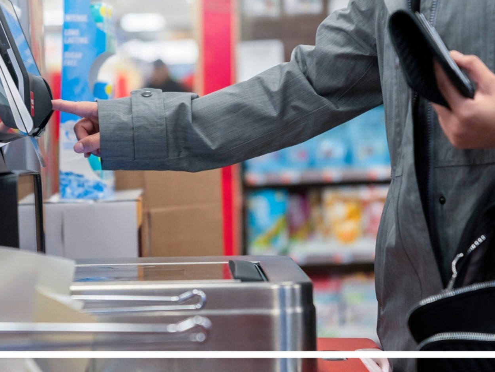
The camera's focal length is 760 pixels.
1. Distance of the cardboard box at pixel (94,226) from the lens? In metres, please. A rough figure will do.
around 1.8 metres
2. Which lies at a shorter distance from the camera: the gray jacket sleeve at pixel (253,102) or the black phone at pixel (424,55)?
the black phone
3. Compute the depth of point (335,83) in camera coordinates. In metres, please. A rough figure will do.
around 1.3 metres
4. need distance the gray jacket sleeve at pixel (253,102) to the black phone at pixel (424,55)
In metres, please. A rough figure will do.
around 0.4 metres
